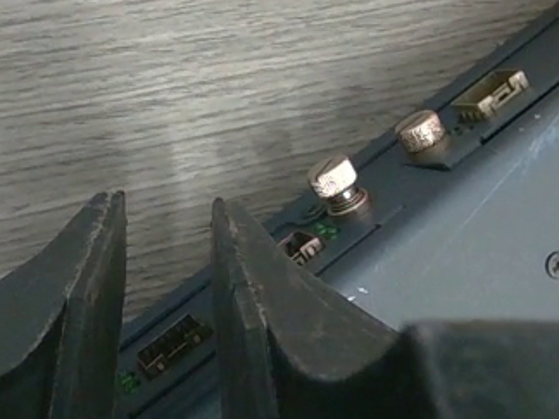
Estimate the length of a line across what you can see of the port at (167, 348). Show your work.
True size ≈ 1.6 cm
Edge pixels: (142, 369), (200, 323)
Size in pixels = √((200 − 142)² + (369 − 323)²) = 74 px
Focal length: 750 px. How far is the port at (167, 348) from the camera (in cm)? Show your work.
Distance from the camera = focal length × true size / size in pixels = 750 × 1.6 / 74 = 16.2 cm
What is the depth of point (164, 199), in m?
0.176
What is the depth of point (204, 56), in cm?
17.8
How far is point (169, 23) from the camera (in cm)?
17.6
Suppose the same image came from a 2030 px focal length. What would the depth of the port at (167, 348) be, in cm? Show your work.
Distance from the camera = focal length × true size / size in pixels = 2030 × 1.6 / 74 = 43.9 cm
